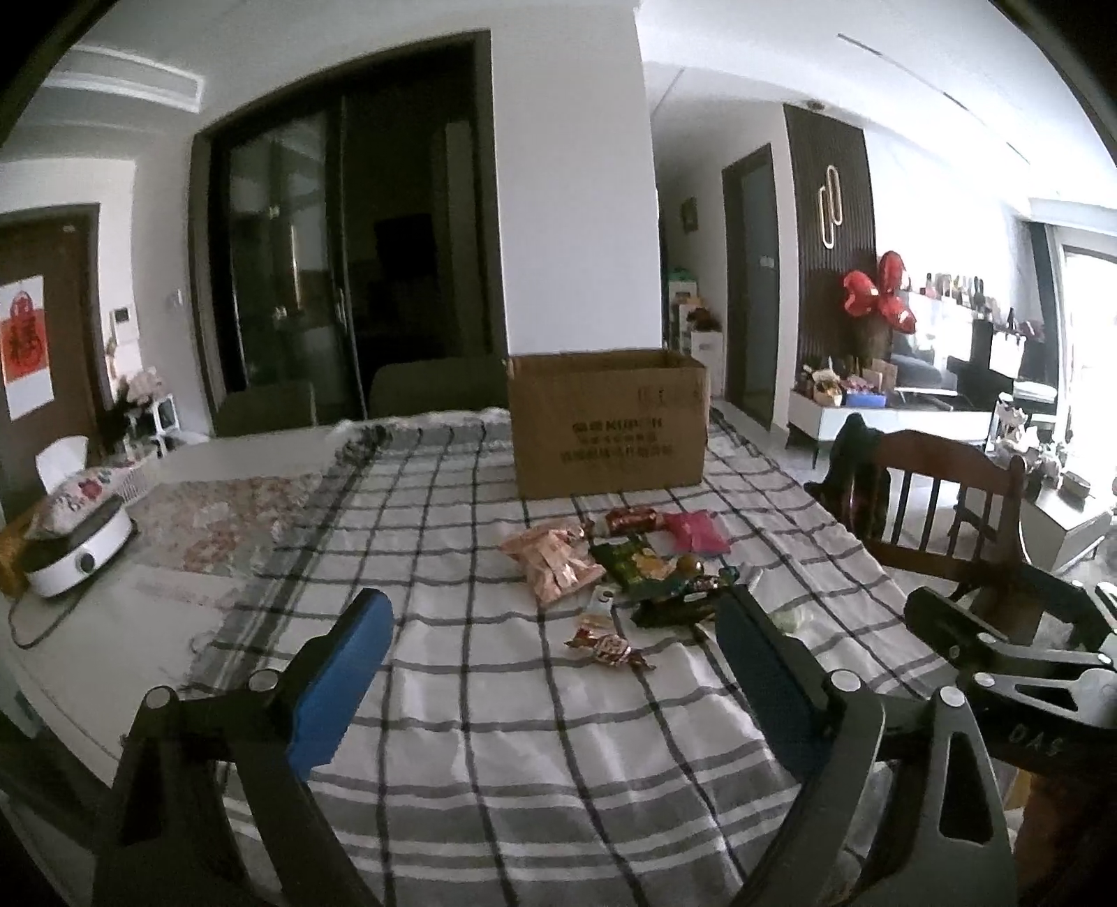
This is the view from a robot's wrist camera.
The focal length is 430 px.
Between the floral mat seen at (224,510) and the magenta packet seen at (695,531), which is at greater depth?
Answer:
The floral mat.
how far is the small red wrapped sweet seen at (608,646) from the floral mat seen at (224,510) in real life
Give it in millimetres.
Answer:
About 621 mm.
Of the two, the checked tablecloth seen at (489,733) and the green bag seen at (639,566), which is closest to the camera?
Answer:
The checked tablecloth.
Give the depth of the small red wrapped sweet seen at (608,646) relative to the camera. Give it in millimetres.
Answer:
About 282 mm.
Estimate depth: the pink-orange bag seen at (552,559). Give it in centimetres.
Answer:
About 35.7 cm.
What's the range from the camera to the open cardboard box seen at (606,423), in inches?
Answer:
About 18.9 in.
